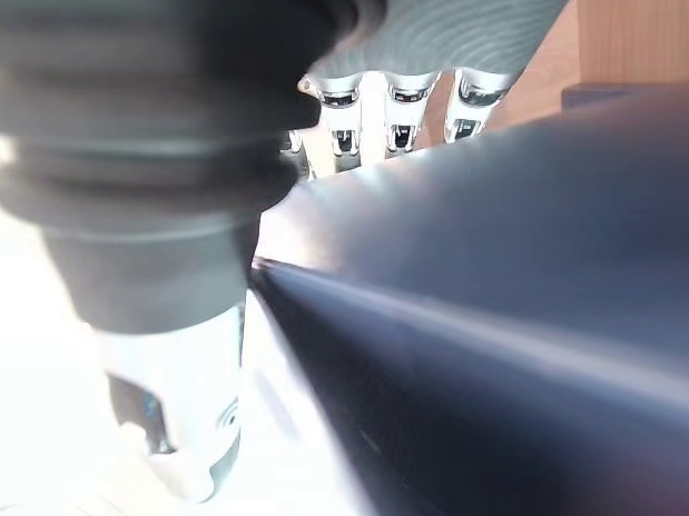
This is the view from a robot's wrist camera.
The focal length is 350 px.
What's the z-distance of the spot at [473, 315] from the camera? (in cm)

Somewhere near 4.9 centimetres.

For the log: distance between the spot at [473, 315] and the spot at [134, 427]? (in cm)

It comes to 8.7 centimetres.

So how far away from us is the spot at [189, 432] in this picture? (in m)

That's 0.087 metres.

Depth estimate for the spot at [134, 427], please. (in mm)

About 85 millimetres.

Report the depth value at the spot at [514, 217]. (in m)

It's roughly 0.071 metres from the lens.

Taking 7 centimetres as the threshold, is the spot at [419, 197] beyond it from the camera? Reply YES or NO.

YES

